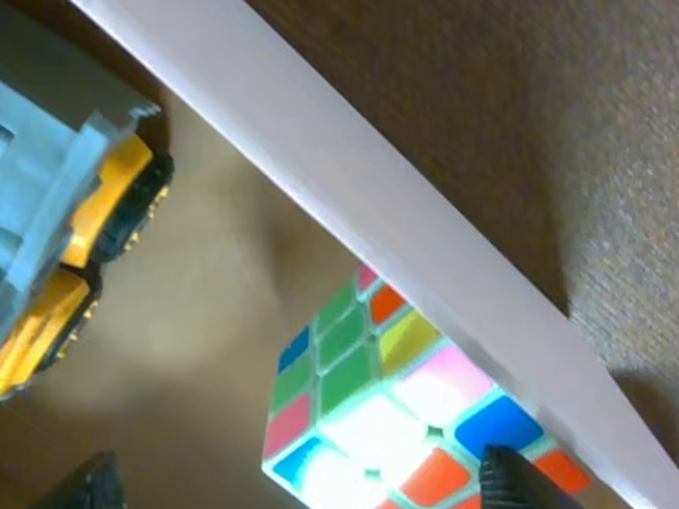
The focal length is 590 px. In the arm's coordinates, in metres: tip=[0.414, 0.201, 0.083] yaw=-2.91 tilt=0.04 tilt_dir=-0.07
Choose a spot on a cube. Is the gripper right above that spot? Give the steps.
Cube: at (389, 414)
Spot straight below the gripper: (297, 261)
Offset right in the image ≈ 0.023 m
Offset up in the image ≈ -0.013 m
Image right, in the arm's axes = (cos(yaw), sin(yaw)) = (cos(-2.91), sin(-2.91)) = (-0.973, -0.230)
Image up, in the arm's axes = (-sin(yaw), cos(yaw)) = (0.230, -0.973)
Move = offset right × image right + offset up × image up = 0.023 × (-0.973, -0.230) + (-0.013) × (0.230, -0.973) = (-0.025, 0.007) m
Target = tip + move = (0.414, 0.201) + (-0.025, 0.007) = (0.389, 0.208) m
Length of the move = √((-0.025)² + 0.007²) = 0.026 m
Lined up (within 0.02 m)? 0.026 ≥ 0.02, so no
